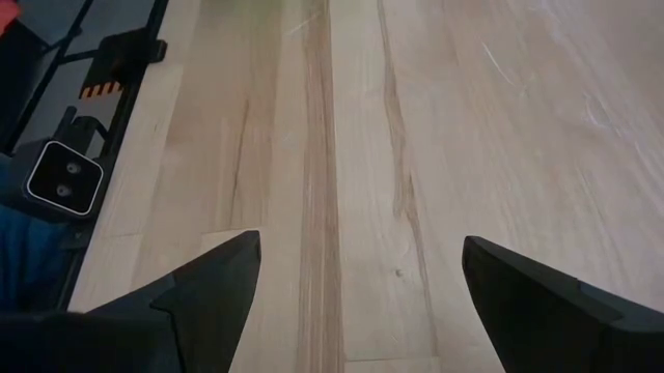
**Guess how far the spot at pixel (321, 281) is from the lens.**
Its depth is about 19.1 cm.

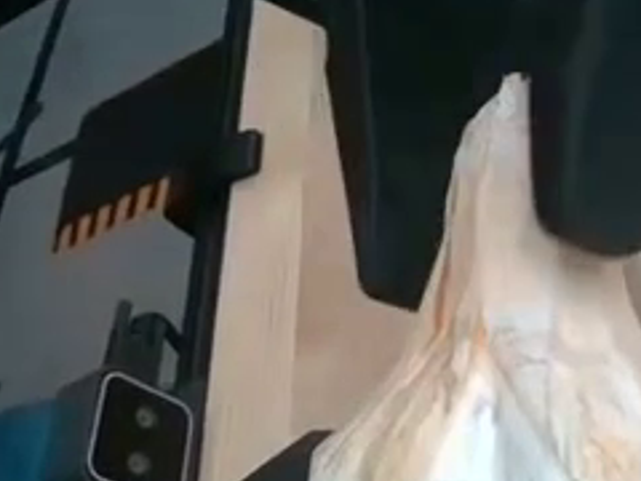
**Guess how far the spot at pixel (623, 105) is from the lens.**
Its depth is about 8.0 cm.

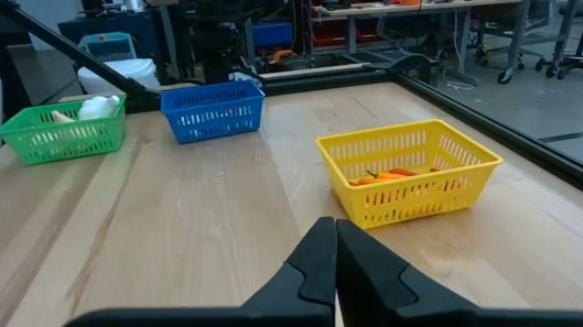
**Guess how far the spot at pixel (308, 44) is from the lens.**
Its depth is about 387.9 cm.

